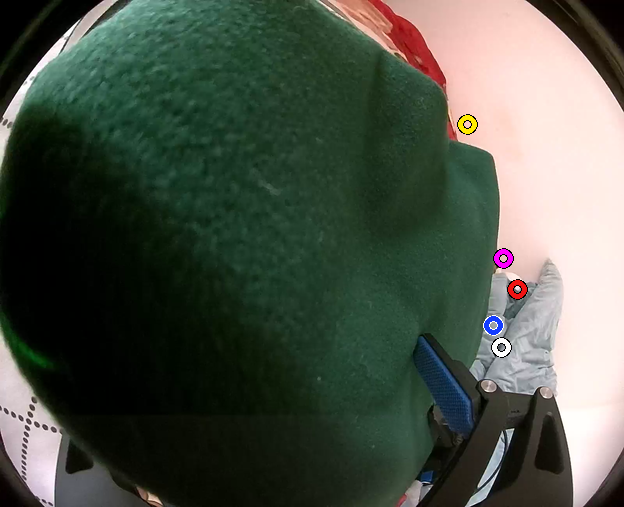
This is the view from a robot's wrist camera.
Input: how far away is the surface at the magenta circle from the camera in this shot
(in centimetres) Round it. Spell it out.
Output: eighty-four centimetres
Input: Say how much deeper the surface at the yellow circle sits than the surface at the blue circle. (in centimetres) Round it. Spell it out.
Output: seventeen centimetres
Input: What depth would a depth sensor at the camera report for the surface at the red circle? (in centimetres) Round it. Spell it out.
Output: sixty centimetres
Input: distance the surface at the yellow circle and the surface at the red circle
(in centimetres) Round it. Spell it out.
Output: sixty-eight centimetres
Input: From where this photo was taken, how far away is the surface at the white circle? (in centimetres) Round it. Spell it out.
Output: fifty-seven centimetres
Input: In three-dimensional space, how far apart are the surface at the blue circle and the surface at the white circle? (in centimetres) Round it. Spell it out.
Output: thirteen centimetres
